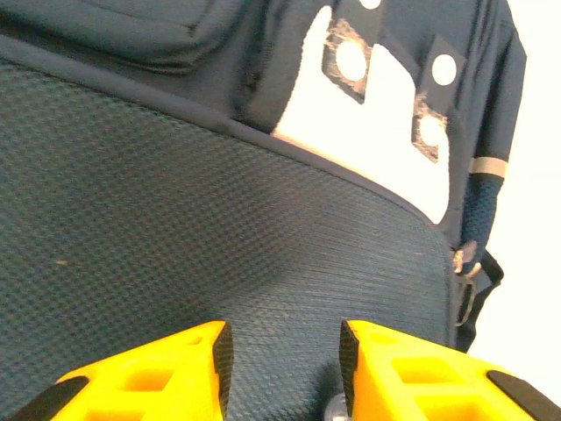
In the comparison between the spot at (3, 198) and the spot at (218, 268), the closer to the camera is the spot at (3, 198).
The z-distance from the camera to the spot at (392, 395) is 57 millimetres.
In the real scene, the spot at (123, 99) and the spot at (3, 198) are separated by 36 millimetres, point to point.
